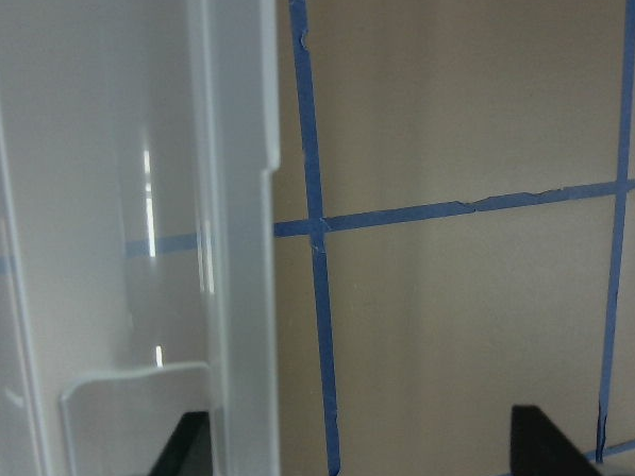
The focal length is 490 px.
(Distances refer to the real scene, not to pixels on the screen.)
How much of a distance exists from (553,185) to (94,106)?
1.003ft

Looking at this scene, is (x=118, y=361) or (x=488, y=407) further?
(x=488, y=407)

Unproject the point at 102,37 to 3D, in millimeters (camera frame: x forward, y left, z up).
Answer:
(269, 116, 109)

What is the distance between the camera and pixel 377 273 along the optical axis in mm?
338

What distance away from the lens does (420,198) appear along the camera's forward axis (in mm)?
333

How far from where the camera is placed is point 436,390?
0.372 m

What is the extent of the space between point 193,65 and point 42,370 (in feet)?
0.673

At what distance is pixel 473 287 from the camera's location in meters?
0.358

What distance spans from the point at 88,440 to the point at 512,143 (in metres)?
0.340

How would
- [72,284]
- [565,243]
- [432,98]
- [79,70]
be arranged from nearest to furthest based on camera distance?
[79,70] < [72,284] < [432,98] < [565,243]

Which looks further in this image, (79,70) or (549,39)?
(549,39)

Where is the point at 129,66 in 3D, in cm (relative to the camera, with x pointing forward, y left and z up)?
(27.5, 10.4, 9.5)

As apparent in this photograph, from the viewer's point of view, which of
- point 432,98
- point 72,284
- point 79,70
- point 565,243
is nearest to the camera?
point 79,70

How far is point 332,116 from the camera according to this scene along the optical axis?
307mm

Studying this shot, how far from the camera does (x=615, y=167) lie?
1.189 ft

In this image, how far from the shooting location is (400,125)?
318 millimetres

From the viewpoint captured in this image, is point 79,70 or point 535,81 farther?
point 535,81

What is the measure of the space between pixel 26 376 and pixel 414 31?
31.8 centimetres

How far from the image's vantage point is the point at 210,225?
30.5cm

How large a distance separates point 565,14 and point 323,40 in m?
0.166

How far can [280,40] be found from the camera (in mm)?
289

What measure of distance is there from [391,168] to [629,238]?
0.676 feet

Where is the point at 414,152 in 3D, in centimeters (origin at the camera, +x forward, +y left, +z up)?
(32.4, -6.3, 5.6)
